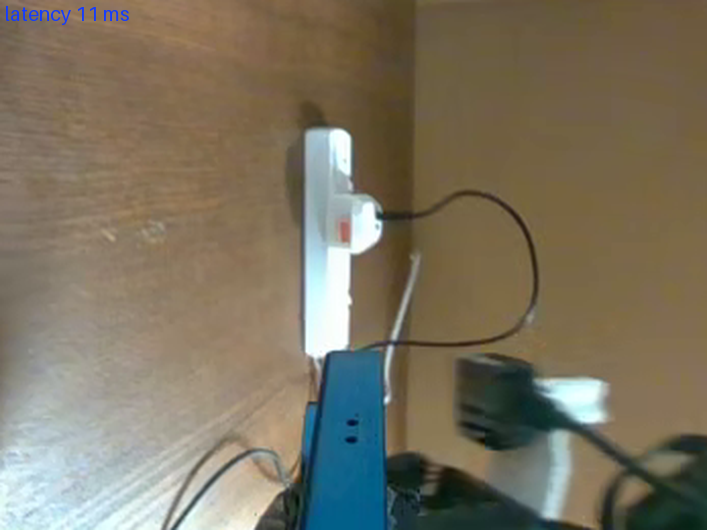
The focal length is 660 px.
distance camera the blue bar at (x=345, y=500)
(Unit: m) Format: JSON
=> {"estimate_m": 0.08}
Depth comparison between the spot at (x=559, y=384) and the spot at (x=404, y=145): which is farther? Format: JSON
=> {"estimate": "spot at (x=404, y=145)"}
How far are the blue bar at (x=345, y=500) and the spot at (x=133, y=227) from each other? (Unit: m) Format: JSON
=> {"estimate_m": 0.31}
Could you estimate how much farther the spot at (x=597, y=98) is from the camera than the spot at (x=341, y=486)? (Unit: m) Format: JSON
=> {"estimate_m": 0.78}
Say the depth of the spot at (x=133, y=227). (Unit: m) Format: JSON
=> {"estimate_m": 0.37}
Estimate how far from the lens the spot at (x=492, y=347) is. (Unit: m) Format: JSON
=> {"estimate_m": 0.97}
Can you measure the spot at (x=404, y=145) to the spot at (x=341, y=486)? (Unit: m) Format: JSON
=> {"estimate_m": 0.85}
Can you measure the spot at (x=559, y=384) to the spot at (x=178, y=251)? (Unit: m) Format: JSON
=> {"estimate_m": 0.24}
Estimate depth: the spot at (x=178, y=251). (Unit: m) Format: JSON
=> {"estimate_m": 0.41}
